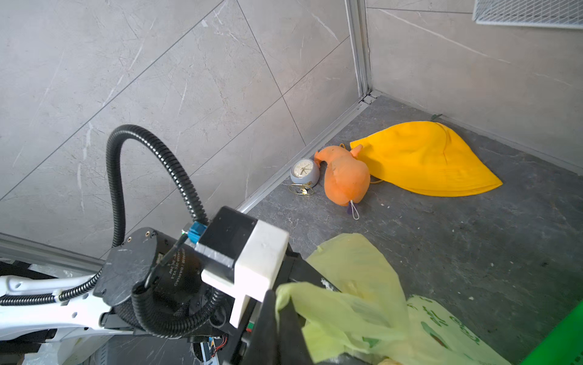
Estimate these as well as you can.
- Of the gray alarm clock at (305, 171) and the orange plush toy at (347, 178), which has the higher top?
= orange plush toy
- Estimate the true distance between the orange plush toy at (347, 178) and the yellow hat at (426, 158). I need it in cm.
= 19.2
